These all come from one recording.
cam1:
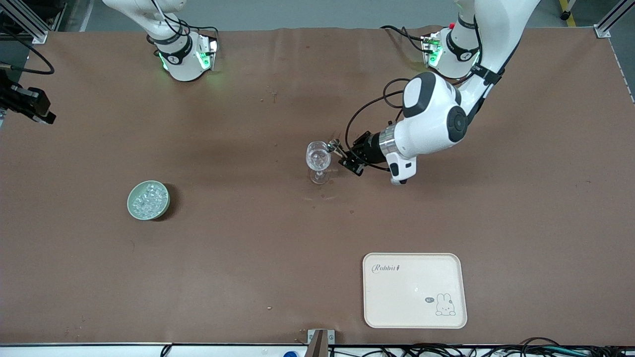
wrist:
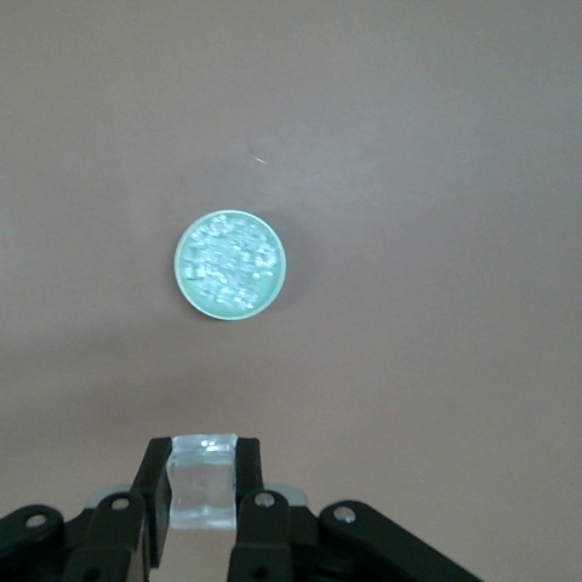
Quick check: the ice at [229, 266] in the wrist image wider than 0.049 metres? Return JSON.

{"result": true}

